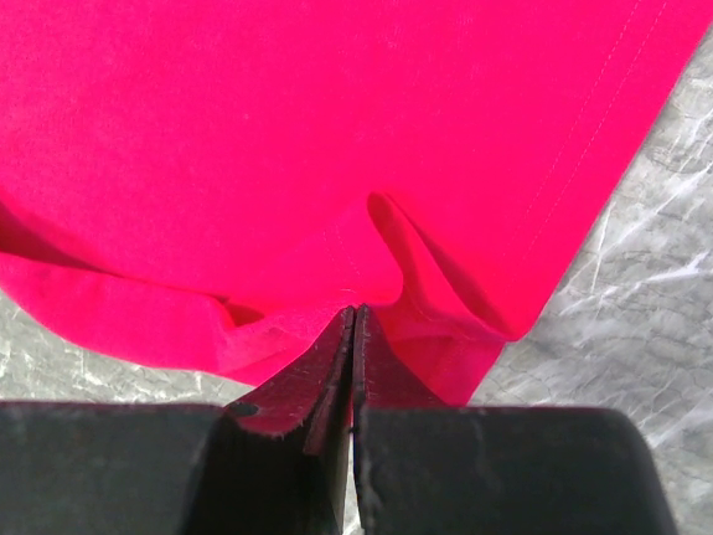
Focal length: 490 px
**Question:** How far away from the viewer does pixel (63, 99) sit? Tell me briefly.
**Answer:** It's 8.1 inches away.

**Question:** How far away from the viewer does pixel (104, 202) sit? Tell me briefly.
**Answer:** It's 8.5 inches away.

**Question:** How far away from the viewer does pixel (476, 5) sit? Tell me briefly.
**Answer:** It's 6.0 inches away.

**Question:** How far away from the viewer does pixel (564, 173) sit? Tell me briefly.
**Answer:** It's 6.3 inches away.

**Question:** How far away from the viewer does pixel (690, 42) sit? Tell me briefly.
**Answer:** It's 5.5 inches away.

